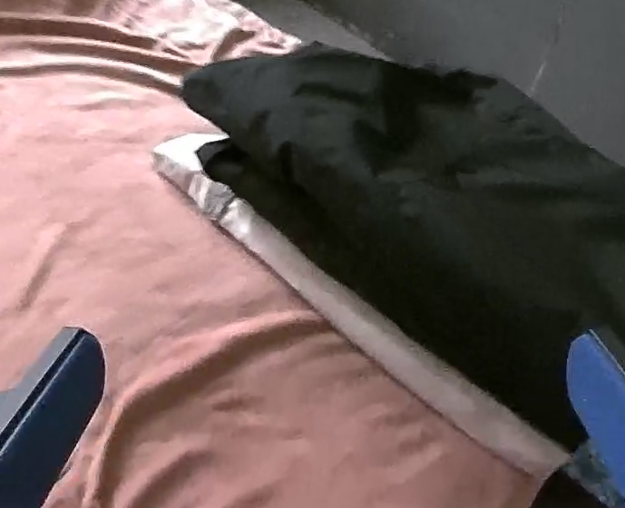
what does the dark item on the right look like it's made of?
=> It looks like a thin woven fabric.
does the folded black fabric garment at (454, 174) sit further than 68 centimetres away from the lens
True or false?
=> False
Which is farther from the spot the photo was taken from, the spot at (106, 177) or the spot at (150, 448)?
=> The spot at (106, 177)
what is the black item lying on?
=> It's lying on the pink cloth, with a pale strip along its lower edge.
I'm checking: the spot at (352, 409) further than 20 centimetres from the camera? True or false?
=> True
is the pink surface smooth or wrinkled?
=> It's wrinkled, with several soft folds running across it.
